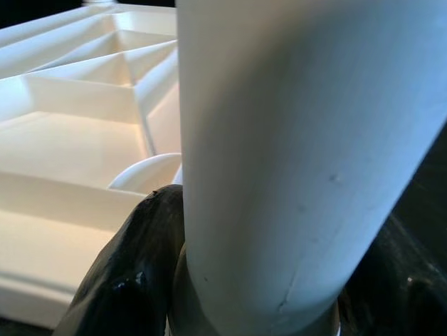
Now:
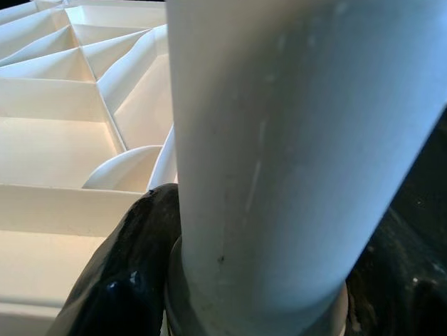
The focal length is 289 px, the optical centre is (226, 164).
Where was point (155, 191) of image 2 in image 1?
on the gripper
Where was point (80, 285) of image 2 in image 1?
on the gripper
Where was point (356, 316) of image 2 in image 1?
on the gripper
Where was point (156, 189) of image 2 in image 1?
on the gripper
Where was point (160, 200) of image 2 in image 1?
on the gripper
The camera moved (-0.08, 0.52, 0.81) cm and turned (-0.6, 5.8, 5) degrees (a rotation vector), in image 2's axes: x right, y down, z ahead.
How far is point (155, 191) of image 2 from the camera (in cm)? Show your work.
Match in image 1: it moves with the camera, so can't triangulate
Estimated depth ≈ 7.9 cm
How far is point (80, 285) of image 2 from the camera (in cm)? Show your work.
Match in image 1: it moves with the camera, so can't triangulate
Estimated depth ≈ 5.8 cm
